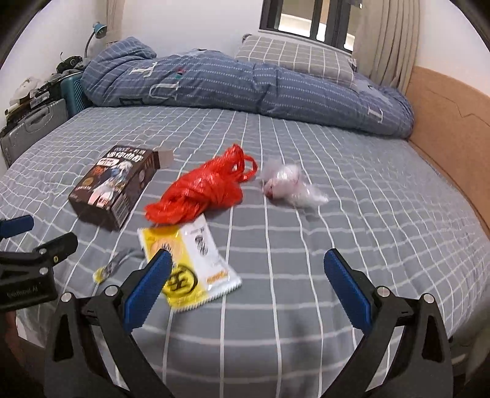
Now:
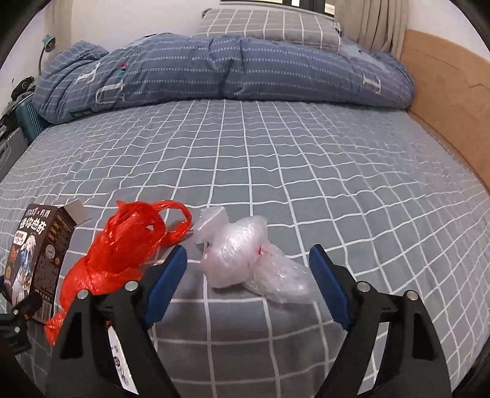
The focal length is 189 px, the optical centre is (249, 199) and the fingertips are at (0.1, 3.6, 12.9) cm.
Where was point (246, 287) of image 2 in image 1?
[287, 201]
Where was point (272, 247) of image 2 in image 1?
[303, 179]
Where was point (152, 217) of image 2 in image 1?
[241, 159]
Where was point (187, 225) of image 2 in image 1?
[253, 172]
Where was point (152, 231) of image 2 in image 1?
[235, 170]
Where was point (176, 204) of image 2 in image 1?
[251, 158]
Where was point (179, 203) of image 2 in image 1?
[252, 159]
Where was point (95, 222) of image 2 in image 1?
[179, 168]
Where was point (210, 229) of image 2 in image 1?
[270, 168]
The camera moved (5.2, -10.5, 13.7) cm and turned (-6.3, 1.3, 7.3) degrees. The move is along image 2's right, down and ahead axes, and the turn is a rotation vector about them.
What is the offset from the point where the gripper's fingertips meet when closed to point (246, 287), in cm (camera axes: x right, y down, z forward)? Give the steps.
Same point in image 1: (287, 201)
Lens distortion: small
Corrected for the turn = (287, 201) rotated by (6.3, -1.3, -7.3) degrees = (281, 176)
Shift in y = 176 - 287 = -111 px
Pixels from centre = 176 - 199 = -23 px
Depth = (focal length × move down - pixels from centre × move ahead) / shift = (189 × (-10.5) - (-23) × 13.7) / (-111) = (-1984.5 - (-315.1)) / (-111) = -1669.4 / (-111) = 15.0 cm
Right of the camera ≈ -0.3 cm
Down from the camera ≈ 7.6 cm
From the fingertips = (right, down, depth) - fingertips = (-0.3, 7.6, 15.0) - (0.1, 3.6, 12.9) = (-0.4, 4.0, 2.1) cm
Would closing now pinch that exact spot? no
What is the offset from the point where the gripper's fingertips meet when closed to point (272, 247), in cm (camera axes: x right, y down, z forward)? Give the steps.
Same point in image 1: (303, 179)
Lens distortion: small
Corrected for the turn = (303, 179) rotated by (6.3, -1.3, -7.3) degrees = (295, 151)
Shift in y = 151 - 247 = -96 px
Pixels from centre = 151 - 199 = -48 px
Depth = (focal length × move down - pixels from centre × move ahead) / shift = (189 × (-10.5) - (-48) × 13.7) / (-96) = (-1984.5 - (-657.6)) / (-96) = -1326.9 / (-96) = 13.8 cm
Right of the camera = (x - centre x) × depth / focal length = (272 - 249) × 13.8 / 189 = 1.7 cm
Down from the camera = (y - centre y) × depth / focal length = (247 - 199) × 13.8 / 189 = 3.5 cm
From the fingertips = (right, down, depth) - fingertips = (1.7, 3.5, 13.8) - (0.1, 3.6, 12.9) = (1.6, -0.1, 0.9) cm
Would closing now pinch that exact spot? maybe
